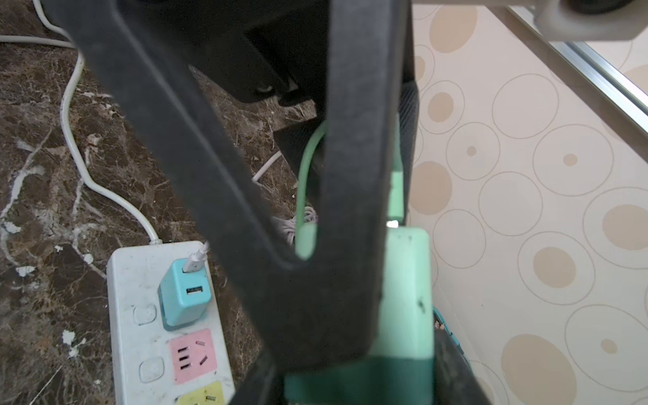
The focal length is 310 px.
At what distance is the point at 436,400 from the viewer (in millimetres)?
83

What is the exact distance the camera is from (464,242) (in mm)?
560

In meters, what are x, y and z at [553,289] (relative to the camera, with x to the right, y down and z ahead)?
(0.359, 0.127, 0.453)

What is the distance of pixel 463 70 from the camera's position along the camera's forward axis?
1.834 feet

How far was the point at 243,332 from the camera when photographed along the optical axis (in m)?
0.354

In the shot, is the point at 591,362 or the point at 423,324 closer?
the point at 423,324

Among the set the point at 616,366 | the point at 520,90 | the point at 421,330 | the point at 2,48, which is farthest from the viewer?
the point at 520,90

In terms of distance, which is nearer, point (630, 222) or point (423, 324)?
point (423, 324)

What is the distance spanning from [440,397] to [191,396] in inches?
10.10

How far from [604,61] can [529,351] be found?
1.404ft

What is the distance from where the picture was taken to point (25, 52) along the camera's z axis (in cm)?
38.5

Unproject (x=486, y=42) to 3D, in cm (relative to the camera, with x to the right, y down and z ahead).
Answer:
(30.7, -28.3, 52.3)

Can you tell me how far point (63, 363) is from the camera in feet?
0.879

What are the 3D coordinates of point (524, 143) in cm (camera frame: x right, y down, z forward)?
(34.2, -9.4, 47.9)

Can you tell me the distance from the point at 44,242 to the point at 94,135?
13.2cm

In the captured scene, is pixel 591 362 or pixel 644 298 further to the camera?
pixel 591 362

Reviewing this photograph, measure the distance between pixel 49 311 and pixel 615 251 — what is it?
2.086 feet

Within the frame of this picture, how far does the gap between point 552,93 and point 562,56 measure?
5.6cm

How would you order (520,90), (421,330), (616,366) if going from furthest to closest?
(520,90), (616,366), (421,330)

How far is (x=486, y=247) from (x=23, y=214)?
0.603 metres

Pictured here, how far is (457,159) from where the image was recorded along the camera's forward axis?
0.571 meters

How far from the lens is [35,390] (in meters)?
0.254

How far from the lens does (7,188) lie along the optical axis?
1.006 feet
